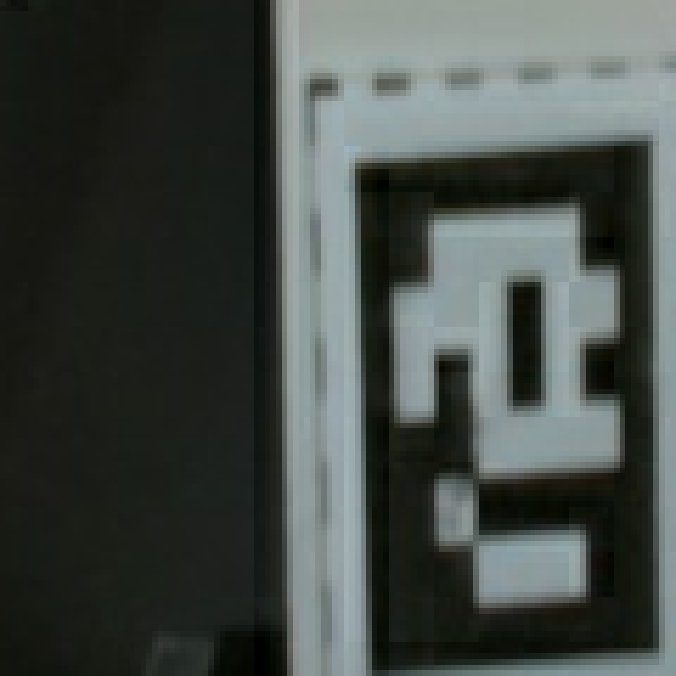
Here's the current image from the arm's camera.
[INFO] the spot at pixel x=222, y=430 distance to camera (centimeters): 23
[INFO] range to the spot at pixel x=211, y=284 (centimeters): 23
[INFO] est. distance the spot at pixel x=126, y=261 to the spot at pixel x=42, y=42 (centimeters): 3
